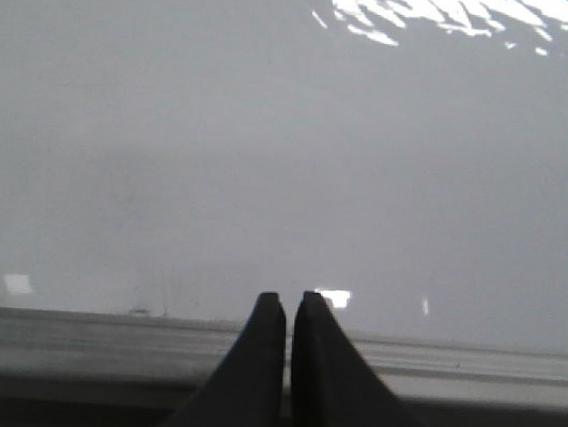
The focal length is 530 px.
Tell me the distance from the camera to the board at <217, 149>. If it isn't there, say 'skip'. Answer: 17.2 centimetres.
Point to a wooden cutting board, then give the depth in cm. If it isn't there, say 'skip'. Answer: skip
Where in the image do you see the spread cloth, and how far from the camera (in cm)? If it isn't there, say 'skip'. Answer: skip
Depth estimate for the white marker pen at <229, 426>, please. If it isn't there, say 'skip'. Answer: skip
